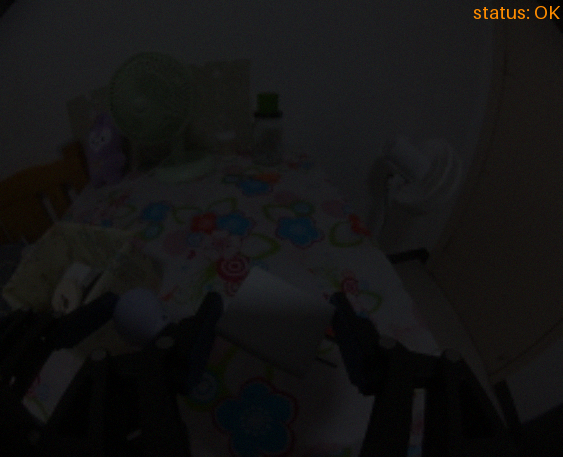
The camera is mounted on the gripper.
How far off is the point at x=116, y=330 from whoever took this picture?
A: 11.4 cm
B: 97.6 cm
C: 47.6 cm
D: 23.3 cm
A
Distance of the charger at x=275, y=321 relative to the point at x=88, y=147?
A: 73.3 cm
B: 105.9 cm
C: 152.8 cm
A
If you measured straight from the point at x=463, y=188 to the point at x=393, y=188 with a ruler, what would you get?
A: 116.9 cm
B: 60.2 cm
B
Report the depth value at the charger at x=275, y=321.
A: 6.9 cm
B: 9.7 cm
B
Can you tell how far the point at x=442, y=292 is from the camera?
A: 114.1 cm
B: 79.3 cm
A
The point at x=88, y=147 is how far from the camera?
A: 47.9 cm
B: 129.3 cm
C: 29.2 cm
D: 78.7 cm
A
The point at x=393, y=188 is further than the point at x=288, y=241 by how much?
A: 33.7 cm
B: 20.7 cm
A
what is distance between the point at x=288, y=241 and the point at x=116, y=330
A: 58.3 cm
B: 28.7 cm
B
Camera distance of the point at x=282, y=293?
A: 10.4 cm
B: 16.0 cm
A
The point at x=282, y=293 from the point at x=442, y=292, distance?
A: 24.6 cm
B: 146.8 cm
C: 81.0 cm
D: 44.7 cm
B
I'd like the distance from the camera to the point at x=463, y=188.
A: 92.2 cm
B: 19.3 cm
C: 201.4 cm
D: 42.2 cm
A
